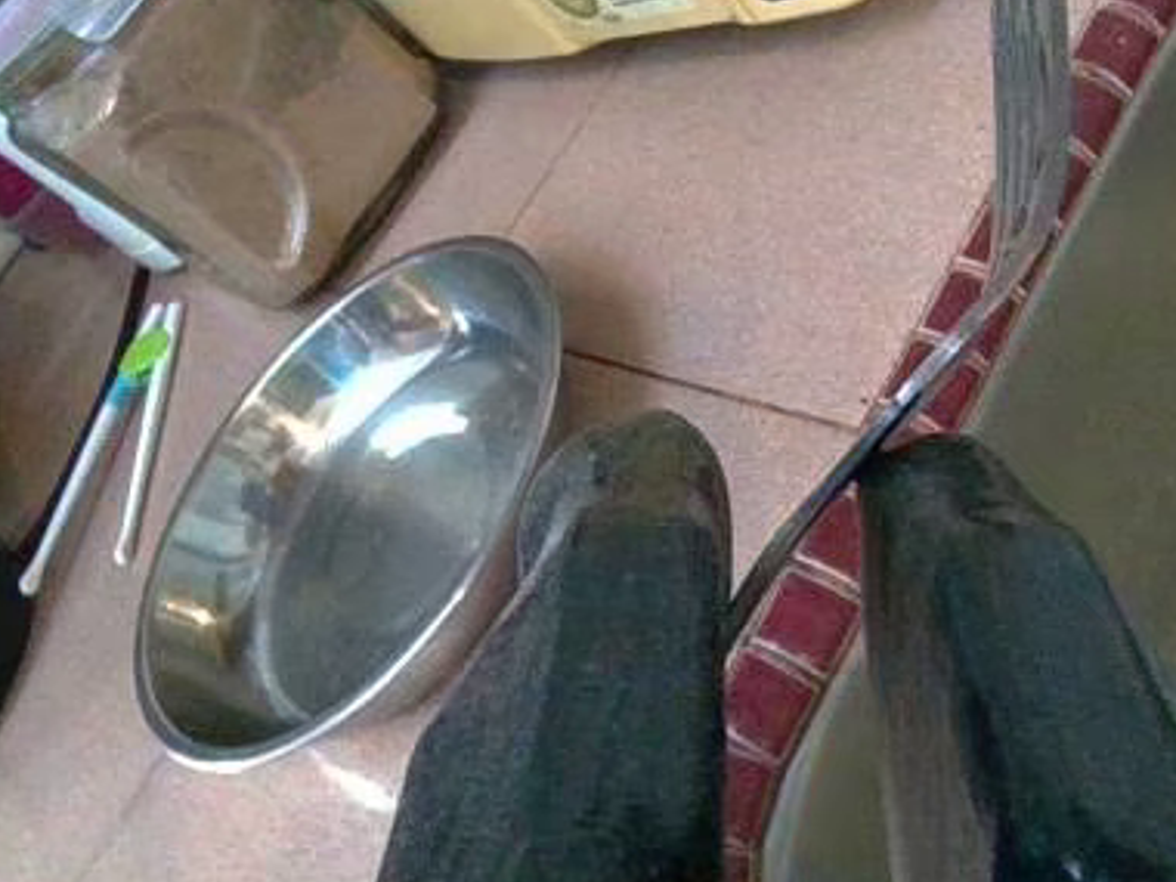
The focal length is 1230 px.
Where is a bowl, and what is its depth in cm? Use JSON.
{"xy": [329, 574], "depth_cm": 37.6}
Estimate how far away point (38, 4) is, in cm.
39.8
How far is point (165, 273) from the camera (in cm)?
60.5
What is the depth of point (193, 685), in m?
0.34
